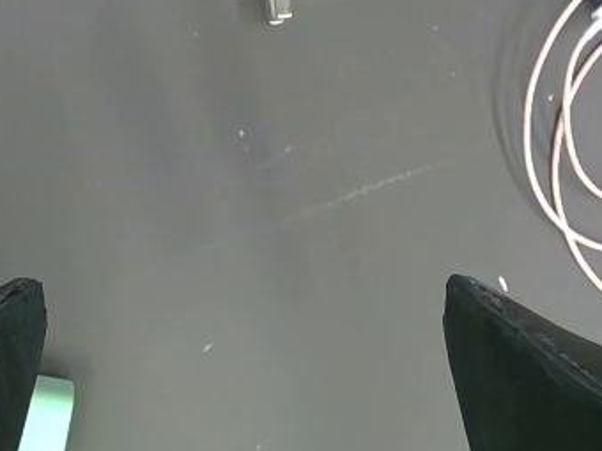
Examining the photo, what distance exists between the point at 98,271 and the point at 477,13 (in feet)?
0.668

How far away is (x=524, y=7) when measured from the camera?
1.067 feet

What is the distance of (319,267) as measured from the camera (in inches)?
12.14

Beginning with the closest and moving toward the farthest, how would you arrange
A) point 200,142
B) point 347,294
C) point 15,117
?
1. point 15,117
2. point 200,142
3. point 347,294

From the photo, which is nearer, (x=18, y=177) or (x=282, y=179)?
(x=18, y=177)

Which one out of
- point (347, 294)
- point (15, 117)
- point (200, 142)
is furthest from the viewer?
point (347, 294)

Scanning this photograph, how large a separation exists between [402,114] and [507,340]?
20.9 cm

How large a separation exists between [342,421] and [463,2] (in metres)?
0.197

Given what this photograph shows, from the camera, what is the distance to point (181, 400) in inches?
11.67

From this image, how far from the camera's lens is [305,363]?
0.311 m

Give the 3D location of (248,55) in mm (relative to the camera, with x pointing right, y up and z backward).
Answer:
(-22, 72, -290)

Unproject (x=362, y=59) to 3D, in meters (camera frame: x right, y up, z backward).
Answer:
(0.026, 0.073, -0.305)

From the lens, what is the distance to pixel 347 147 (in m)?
0.307

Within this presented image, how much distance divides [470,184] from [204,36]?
0.453 feet

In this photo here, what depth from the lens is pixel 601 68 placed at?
1.114ft

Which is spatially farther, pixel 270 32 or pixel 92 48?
pixel 270 32

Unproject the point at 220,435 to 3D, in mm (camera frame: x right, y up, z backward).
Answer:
(-36, -92, -303)

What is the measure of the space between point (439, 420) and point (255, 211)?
0.437 ft

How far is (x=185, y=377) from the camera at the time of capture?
296mm

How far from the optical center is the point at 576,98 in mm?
338

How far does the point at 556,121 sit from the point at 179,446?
8.99 inches

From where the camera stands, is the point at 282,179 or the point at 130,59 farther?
the point at 282,179

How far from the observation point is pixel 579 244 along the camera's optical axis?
0.345m
